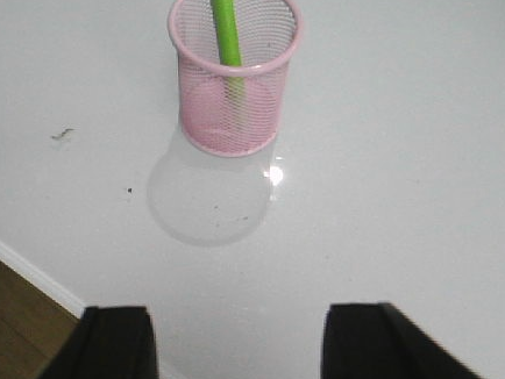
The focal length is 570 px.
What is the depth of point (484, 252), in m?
0.410
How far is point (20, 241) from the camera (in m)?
0.401
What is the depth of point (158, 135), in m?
0.451
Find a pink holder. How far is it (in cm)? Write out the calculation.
Position in the image: (230, 105)
Edges: (179, 73), (289, 61)
Apparent span = sqrt((289 - 179)**2 + (73 - 61)**2) = 111 px
Physical span ~ 7.4 cm
Distance from the camera = focal length * physical span / apparent span = 570 * 7.4 / 111 = 38.0 cm
